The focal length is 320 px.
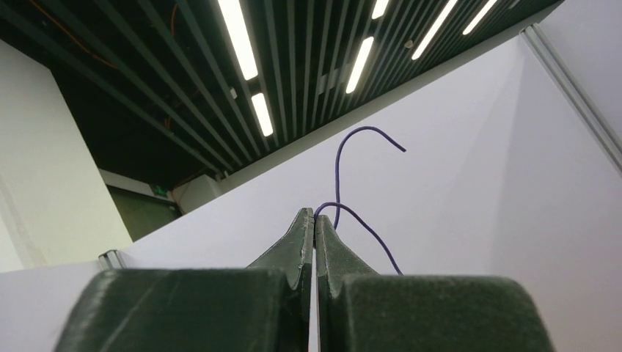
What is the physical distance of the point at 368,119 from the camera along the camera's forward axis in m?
0.781

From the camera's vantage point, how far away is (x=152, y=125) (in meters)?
2.481

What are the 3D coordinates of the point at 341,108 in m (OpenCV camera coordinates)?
(0.312, -0.894, 3.988)

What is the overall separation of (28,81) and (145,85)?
0.736 m

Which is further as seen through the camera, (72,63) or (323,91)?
(323,91)

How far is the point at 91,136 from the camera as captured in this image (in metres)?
2.221

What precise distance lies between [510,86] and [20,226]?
1.344m

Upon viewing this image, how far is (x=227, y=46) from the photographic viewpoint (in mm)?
1983

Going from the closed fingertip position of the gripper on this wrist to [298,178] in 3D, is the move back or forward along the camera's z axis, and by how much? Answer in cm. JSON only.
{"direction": "forward", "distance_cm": 60.3}

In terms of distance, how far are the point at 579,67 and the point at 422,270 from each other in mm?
642

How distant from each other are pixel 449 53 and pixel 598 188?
3.882 meters

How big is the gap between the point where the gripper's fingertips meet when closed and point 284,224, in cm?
59.6

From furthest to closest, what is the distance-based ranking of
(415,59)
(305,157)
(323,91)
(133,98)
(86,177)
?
(415,59)
(323,91)
(133,98)
(86,177)
(305,157)

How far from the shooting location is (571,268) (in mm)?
766

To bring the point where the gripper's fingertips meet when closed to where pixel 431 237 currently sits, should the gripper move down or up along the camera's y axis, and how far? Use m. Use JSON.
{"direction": "down", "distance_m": 0.119}

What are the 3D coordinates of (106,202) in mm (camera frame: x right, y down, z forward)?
(-855, 96, 1278)

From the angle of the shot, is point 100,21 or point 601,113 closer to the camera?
point 601,113

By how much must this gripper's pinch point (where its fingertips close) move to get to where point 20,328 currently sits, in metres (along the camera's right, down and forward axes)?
(-0.416, 0.191, 0.292)

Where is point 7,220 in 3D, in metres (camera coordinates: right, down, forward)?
(-0.792, 0.105, 0.804)

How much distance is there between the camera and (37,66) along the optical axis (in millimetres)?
1350

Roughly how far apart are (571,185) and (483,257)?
303 mm

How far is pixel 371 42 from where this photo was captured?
292.6 cm

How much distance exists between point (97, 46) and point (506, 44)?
5.670 ft

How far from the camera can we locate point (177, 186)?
3729 millimetres

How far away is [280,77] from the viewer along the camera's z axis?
2672 millimetres

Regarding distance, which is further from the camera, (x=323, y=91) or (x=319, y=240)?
(x=323, y=91)

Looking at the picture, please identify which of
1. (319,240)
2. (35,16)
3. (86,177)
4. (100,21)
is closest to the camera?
(319,240)
